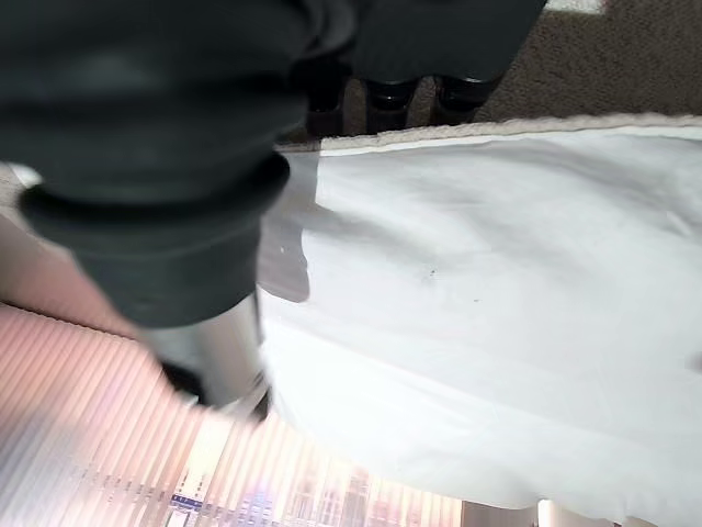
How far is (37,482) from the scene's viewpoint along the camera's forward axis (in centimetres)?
137.1

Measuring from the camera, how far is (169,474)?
56.22 inches

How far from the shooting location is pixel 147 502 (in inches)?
54.62

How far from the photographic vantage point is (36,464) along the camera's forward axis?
1390 millimetres

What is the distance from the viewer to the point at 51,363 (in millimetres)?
1533

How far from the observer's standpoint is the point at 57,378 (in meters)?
1.516

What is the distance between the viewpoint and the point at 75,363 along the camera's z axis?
1.546m
